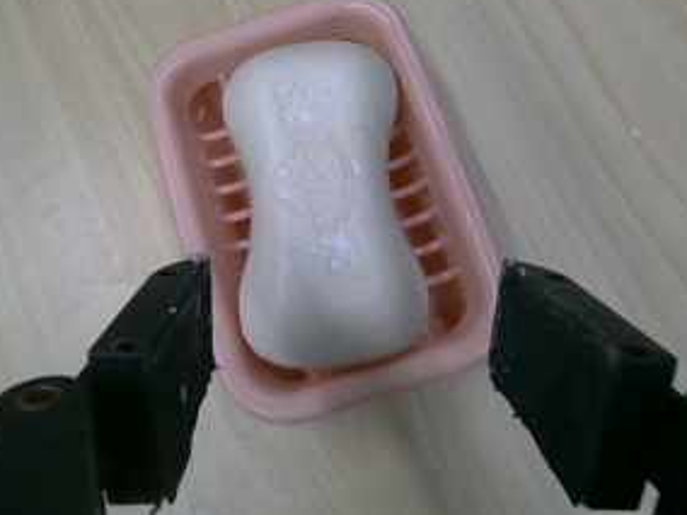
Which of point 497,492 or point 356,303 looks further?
point 497,492

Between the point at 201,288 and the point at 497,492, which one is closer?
the point at 201,288

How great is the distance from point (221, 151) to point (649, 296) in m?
0.146

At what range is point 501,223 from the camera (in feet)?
0.605

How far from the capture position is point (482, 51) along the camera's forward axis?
19.6cm

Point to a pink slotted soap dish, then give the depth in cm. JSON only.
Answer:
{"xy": [189, 122], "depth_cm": 16.0}

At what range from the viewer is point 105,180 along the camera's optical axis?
188 mm

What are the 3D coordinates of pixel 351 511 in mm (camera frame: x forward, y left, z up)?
(168, -2, -81)

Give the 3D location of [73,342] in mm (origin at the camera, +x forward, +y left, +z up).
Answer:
(177, 95, -30)

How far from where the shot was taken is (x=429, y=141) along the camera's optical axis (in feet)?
0.515

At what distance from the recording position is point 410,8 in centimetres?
19.9

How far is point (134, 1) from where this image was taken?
0.202m

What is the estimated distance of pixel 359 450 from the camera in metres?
0.171

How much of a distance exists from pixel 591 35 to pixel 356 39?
9.1cm

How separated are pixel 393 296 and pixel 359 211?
0.023 meters

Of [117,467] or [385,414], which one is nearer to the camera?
[117,467]

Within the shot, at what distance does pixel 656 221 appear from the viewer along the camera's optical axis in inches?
7.24

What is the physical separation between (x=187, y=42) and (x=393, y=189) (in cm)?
8.0
